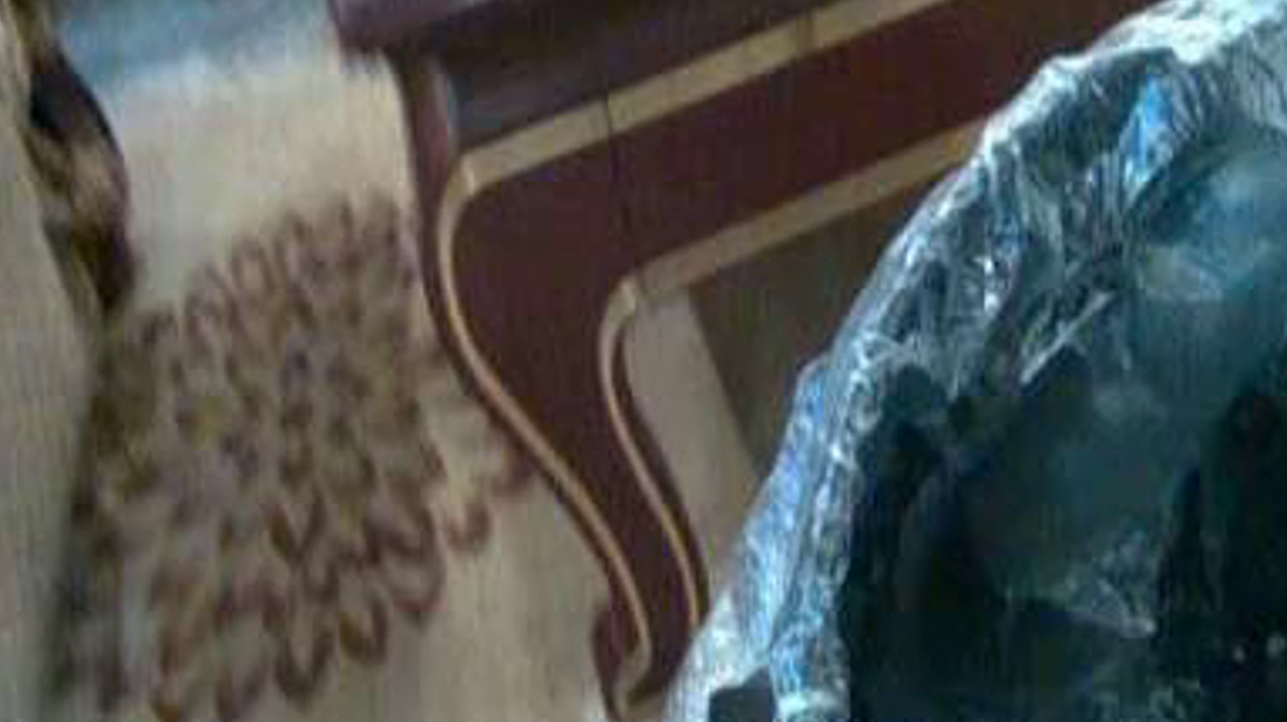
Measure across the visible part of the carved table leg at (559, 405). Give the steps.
Physical size ≈ 37.6 cm
Edge pixels: (508, 177), (629, 711)
Size in pixels = sqrt((629 - 508)^2 + (711 - 177)^2) = 548 px
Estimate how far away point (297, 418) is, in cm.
117.0
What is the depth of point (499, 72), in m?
0.579
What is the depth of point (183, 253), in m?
1.380
